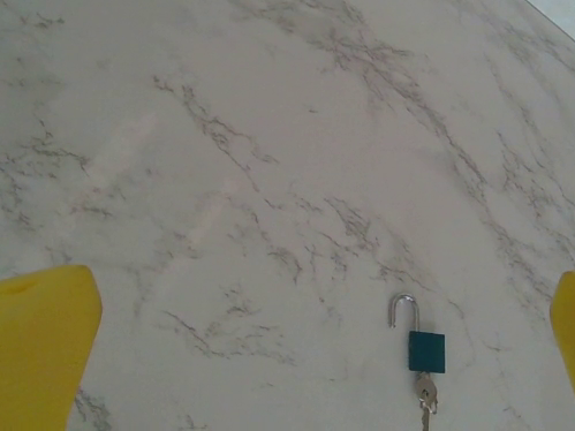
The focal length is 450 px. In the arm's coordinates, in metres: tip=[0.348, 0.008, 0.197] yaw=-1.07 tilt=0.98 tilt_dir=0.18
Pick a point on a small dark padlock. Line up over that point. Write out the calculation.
Small dark padlock: pixel (426, 349)
Spot straight below the gripper: (185, 318)
Offset right in the picture ≈ 0.154 m
Offset up in the picture ≈ -0.016 m
Picture right, in the arm's axes = (cos(yaw), sin(yaw)) = (cos(-1.07), sin(-1.07)) = (0.480, -0.877)
Picture up, in the arm's axes = (-sin(yaw), cos(yaw)) = (0.877, 0.480)
Move = offset right * picture right + offset up * picture up = 0.154 * (0.480, -0.877) + (-0.016) * (0.877, 0.480) = (0.060, -0.143) m
Target = tip + move = (0.348, 0.008) + (0.060, -0.143) = (0.408, -0.135) m
Distance to move = sqrt(0.060^2 + (-0.143)^2) = 0.155 m
Lined up to begin with (within 0.02 m)? 0.155 >= 0.02, so no
